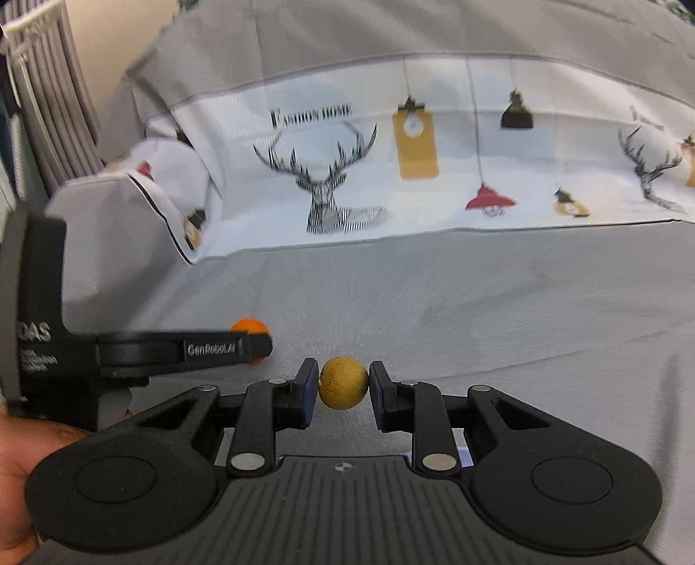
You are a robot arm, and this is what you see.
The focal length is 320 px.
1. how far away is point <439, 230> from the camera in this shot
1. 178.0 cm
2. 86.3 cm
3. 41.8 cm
3.
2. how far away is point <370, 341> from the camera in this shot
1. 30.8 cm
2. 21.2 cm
1.
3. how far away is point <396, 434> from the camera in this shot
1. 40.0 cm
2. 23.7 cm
2.
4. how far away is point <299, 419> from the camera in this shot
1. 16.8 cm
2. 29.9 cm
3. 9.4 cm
3.
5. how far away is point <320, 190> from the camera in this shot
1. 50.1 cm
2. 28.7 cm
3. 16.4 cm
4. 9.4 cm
1.
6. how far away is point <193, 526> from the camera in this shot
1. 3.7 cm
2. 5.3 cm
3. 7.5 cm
1.
